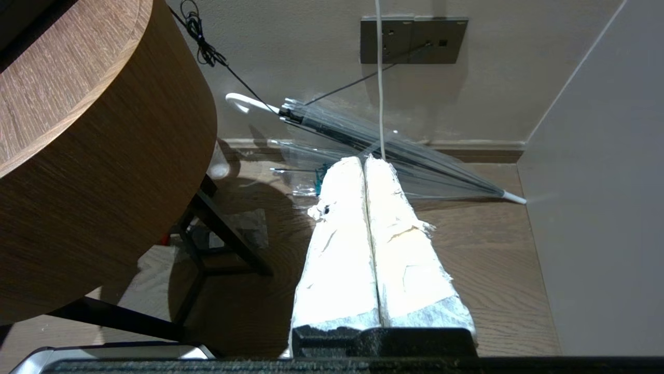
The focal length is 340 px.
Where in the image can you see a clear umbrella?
[389,150]

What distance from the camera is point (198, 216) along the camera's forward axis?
17.90 inches

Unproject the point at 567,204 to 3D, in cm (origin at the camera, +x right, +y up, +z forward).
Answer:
(44.6, -2.7, 63.0)

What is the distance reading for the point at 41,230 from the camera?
0.784 feet

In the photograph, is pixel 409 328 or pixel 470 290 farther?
pixel 470 290

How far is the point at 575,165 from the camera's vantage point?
0.60 metres

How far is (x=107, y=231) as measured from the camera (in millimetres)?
283

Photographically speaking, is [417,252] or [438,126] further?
[438,126]

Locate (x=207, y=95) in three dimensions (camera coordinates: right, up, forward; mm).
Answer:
(-151, 113, 395)

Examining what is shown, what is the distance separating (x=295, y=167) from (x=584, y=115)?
576 mm

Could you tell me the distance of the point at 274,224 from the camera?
85.1cm

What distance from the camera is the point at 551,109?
0.68 metres

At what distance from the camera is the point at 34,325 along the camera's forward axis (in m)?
0.75

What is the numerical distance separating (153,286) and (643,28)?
1.02m

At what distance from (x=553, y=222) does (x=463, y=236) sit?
0.18m

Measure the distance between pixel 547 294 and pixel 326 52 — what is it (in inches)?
26.81

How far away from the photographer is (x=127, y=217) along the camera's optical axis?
29.3 centimetres

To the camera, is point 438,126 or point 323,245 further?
point 438,126
